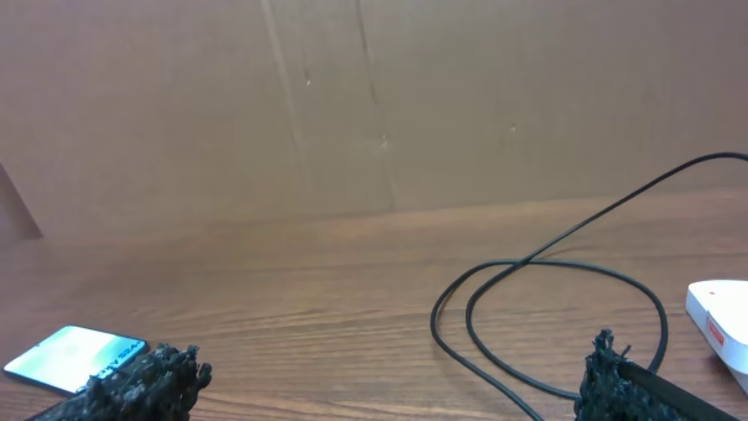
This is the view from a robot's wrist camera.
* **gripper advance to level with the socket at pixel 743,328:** 137mm
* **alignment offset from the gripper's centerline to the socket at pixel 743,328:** right 227mm / down 100mm
